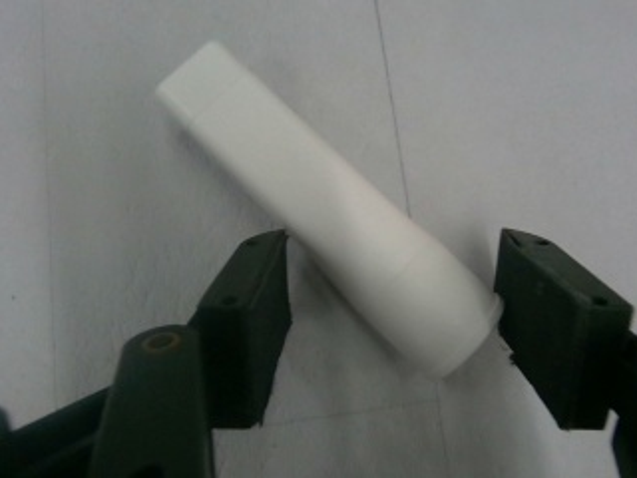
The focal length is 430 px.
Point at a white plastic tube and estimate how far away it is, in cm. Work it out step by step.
Pixel: (405, 283)
Edges: (178, 70), (475, 349)
Size in pixels = √((475 - 178)² + (349 - 70)²) = 407 px
Physical size ≈ 8.7 cm
Depth = focal length × physical size / size in pixels = 430 × 8.7 / 407 = 9.2 cm
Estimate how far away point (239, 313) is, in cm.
6.4
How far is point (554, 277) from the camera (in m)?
0.071
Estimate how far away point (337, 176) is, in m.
0.092
